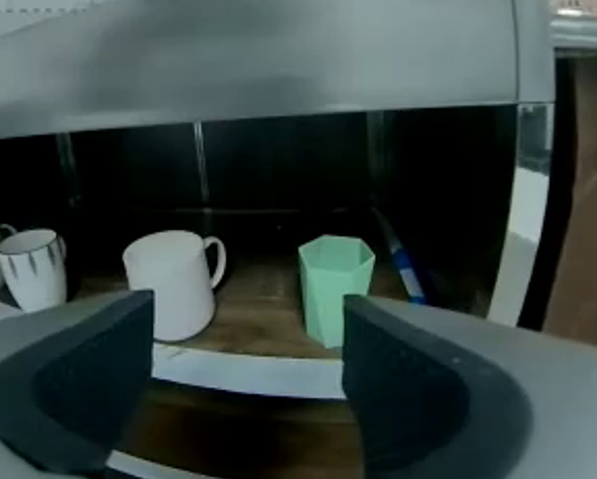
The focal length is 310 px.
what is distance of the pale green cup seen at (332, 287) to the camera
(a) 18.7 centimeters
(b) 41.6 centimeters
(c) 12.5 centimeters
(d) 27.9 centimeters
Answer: (d)
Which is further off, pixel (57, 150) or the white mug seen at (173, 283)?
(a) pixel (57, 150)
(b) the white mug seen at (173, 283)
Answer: (a)
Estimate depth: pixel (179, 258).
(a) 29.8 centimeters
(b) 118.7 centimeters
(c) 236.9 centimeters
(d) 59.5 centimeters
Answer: (a)
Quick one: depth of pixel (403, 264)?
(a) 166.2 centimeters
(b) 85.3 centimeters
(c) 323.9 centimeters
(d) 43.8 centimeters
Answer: (d)
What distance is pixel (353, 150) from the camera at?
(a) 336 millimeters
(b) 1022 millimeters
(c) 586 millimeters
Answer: (c)
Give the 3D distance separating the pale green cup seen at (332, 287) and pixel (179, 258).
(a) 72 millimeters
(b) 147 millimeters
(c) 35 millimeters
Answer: (b)
